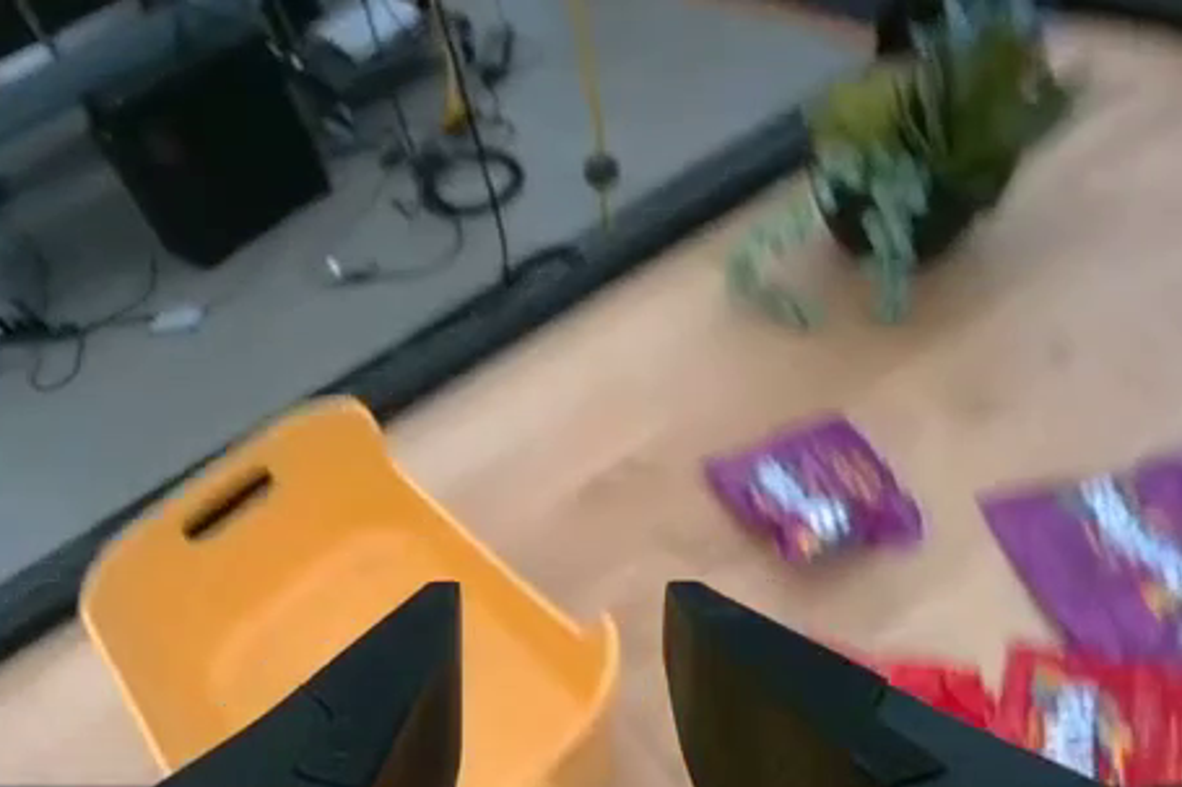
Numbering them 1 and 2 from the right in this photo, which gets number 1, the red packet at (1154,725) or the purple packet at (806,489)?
The red packet
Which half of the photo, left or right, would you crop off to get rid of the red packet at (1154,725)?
Right
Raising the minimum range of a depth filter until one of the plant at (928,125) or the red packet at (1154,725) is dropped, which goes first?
The red packet
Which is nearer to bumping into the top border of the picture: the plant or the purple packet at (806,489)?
The plant
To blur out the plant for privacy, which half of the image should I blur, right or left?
Right
